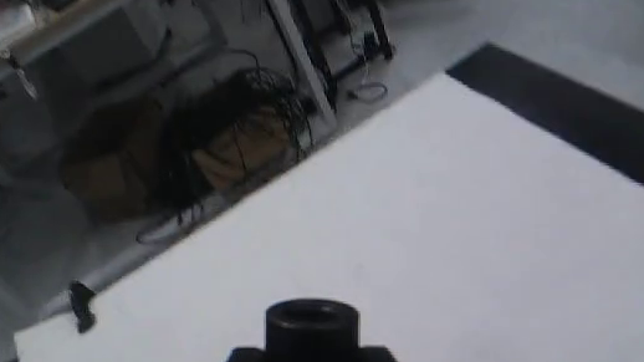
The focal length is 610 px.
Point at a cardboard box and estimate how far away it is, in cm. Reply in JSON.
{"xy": [110, 162], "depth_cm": 202.3}
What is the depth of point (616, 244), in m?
0.512
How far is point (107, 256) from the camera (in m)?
2.148
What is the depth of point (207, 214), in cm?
206.6
